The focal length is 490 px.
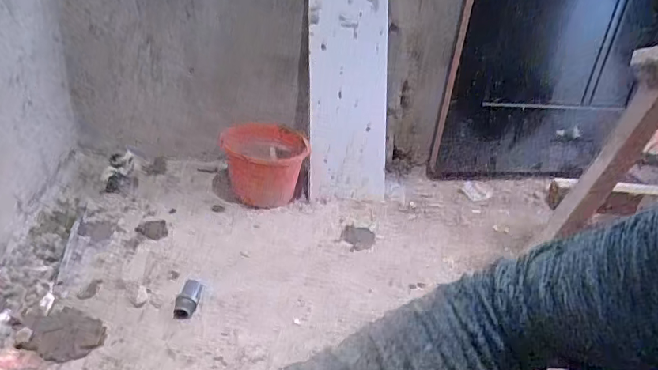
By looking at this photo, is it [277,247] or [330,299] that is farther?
[277,247]

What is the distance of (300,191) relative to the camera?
1.282 metres

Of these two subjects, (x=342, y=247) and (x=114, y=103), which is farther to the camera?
(x=114, y=103)

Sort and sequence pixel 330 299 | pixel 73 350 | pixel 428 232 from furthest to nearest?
pixel 428 232, pixel 330 299, pixel 73 350

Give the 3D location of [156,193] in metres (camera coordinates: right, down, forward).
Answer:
(-0.455, 0.022, 1.284)

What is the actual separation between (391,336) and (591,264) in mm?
152

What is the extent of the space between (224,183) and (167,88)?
30.1 centimetres

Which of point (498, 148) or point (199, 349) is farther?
point (498, 148)

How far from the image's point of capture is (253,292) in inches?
37.23

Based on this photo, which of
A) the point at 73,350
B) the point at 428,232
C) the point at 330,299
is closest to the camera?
the point at 73,350

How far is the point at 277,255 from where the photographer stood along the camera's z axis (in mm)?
1069

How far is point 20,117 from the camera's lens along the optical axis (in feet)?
3.349

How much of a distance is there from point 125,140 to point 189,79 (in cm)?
25.7

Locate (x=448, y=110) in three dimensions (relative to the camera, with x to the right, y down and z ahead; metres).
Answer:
(0.322, -0.202, 1.313)

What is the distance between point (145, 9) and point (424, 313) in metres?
1.141

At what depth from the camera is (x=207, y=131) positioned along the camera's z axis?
4.605 feet

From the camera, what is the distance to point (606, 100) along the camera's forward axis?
153.1cm

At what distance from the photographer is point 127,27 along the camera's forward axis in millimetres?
1244

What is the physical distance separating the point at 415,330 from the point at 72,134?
4.022 ft

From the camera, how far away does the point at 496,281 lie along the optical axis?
14.98 inches

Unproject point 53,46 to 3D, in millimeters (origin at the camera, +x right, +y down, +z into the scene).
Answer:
(-670, -337, 1179)

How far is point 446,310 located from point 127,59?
117.6 centimetres

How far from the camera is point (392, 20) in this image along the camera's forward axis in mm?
1168
